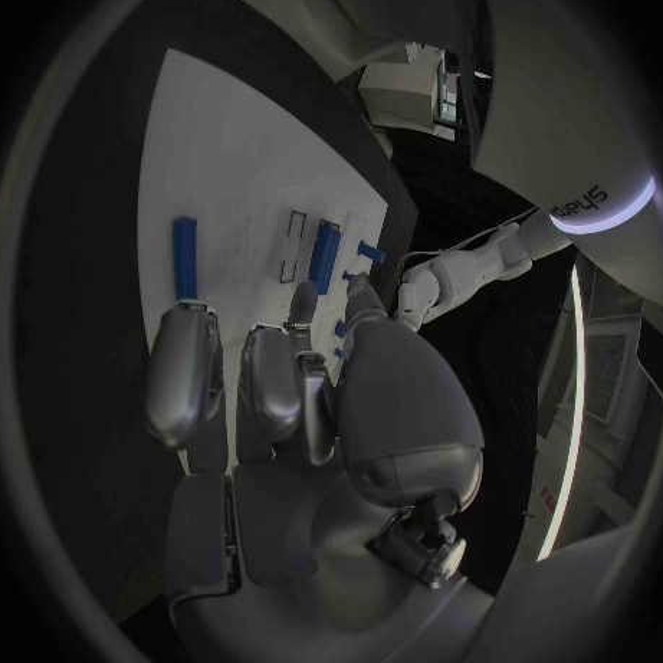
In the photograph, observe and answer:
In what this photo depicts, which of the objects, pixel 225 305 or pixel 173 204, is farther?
pixel 225 305

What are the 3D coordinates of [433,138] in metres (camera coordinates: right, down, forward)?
(0.739, -1.110, 1.016)

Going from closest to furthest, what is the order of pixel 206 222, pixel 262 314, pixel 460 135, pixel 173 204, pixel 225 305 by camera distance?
pixel 173 204, pixel 206 222, pixel 225 305, pixel 262 314, pixel 460 135

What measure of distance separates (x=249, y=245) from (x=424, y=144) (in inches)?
61.56

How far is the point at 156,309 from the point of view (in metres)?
0.10

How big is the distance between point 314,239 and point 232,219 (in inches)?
4.14

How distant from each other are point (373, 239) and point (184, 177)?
1.061 ft

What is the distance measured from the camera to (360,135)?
0.670ft

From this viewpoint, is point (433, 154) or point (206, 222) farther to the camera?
point (433, 154)

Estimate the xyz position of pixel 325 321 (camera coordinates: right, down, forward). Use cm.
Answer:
(-0.9, -1.3, 30.4)

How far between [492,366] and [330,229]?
1284 mm

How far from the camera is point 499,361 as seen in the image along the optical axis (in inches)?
37.64

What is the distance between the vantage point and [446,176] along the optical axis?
3.484 ft

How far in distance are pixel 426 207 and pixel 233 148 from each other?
1.43 metres

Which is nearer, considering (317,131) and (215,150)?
(215,150)

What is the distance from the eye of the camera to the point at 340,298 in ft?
1.03

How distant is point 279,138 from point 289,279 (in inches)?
4.26

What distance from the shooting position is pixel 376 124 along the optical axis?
1.15 metres

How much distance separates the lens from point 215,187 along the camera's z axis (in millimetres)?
101

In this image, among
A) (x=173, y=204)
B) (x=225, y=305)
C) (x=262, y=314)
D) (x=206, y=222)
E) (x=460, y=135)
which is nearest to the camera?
(x=173, y=204)

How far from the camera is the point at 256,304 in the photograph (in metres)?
0.17

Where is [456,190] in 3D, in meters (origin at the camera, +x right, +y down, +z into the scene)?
(0.879, -0.788, 1.055)

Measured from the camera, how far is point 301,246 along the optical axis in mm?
197
